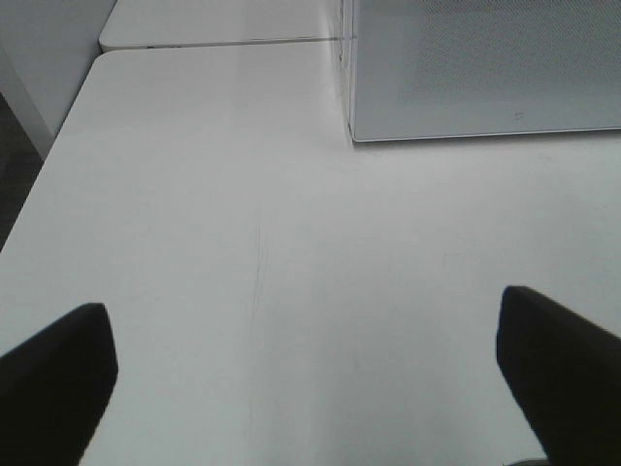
Aligning the TCP with the white box-shaped microwave oven at x=434, y=68 requires a shift to the right.
The distance from the camera to the white box-shaped microwave oven at x=434, y=68 comes out to eighteen inches.
